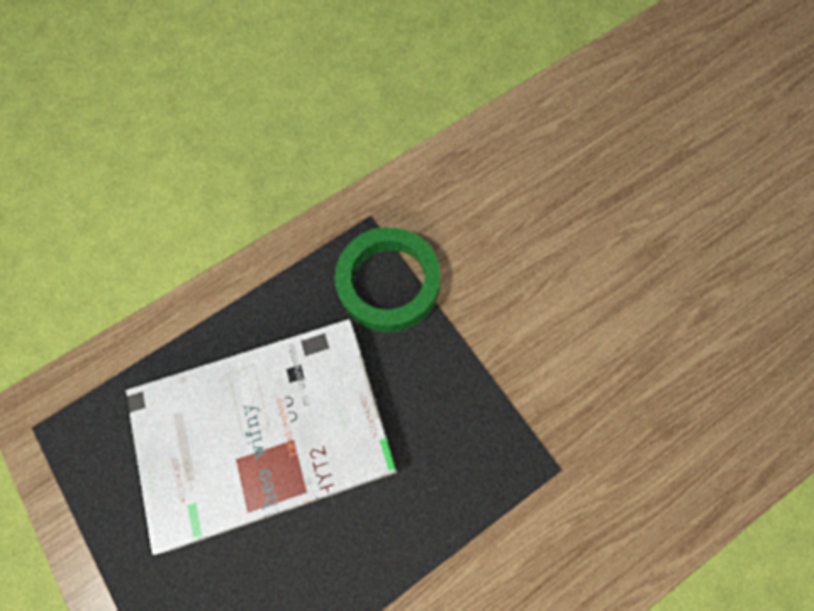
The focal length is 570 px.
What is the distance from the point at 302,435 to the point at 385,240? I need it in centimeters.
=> 21.3
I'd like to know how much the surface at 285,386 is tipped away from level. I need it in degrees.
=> 0
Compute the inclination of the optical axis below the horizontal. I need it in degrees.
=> 71
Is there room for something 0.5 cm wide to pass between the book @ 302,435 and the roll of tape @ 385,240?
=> Yes
